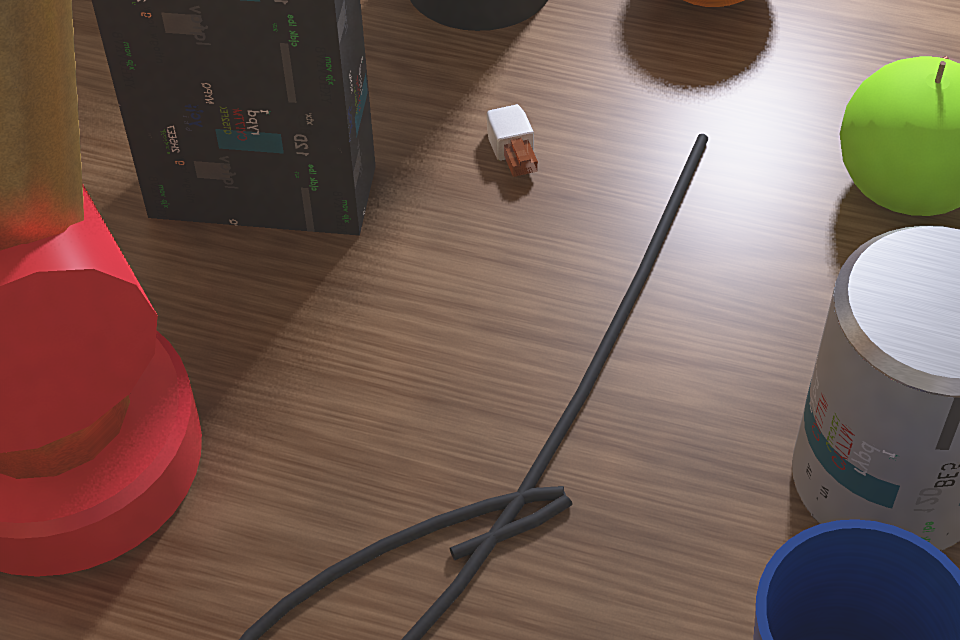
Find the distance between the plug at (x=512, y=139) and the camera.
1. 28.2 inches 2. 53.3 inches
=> 1. 28.2 inches
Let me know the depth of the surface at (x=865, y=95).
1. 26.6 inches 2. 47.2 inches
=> 1. 26.6 inches
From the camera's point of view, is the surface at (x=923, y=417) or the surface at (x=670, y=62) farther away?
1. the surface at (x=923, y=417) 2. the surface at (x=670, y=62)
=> 2. the surface at (x=670, y=62)
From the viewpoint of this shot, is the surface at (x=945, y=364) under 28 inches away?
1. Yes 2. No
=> 1. Yes
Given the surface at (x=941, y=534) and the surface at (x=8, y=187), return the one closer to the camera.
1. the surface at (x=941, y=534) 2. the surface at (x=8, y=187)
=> 2. the surface at (x=8, y=187)
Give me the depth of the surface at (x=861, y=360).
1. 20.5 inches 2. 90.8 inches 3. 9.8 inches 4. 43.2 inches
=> 1. 20.5 inches
